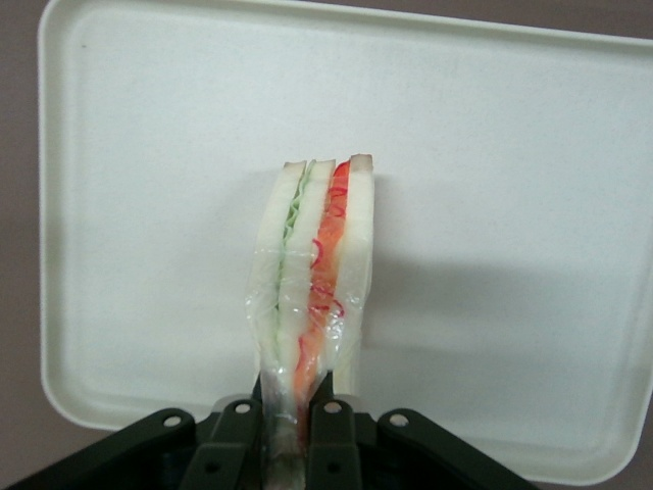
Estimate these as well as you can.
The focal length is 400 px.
Estimate how far the sandwich located at x=314, y=276 lies from the tray located at x=510, y=184 in the physical scene. I need it in inches.

6.1 inches.

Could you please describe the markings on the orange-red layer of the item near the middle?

It has thin, curved red lines on it.

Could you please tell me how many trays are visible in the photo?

There is one tray.

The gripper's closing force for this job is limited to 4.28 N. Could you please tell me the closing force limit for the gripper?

4.28 N

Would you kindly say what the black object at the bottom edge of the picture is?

A robotic gripper

Ranking the sandwich located at x=314, y=276 and pixel x=321, y=17 by distance from the camera, which comes out farther?

Pixel x=321, y=17.

